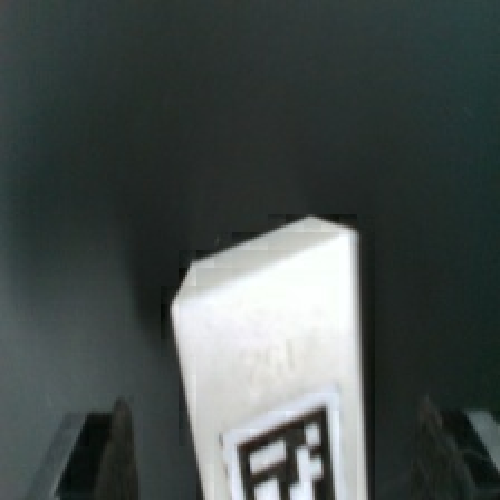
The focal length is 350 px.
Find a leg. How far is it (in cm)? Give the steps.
Pixel: (273, 358)
Endpoints: (179, 365), (362, 357)
Apparent size = sqrt((362 - 179)**2 + (365 - 357)**2) = 183 px
Physical size ~ 3.7 cm
Distance from the camera = focal length * physical size / apparent size = 350 * 3.7 / 183 = 7.1 cm
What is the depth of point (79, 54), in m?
0.085
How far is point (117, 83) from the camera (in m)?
0.087
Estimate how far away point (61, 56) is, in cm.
8.4
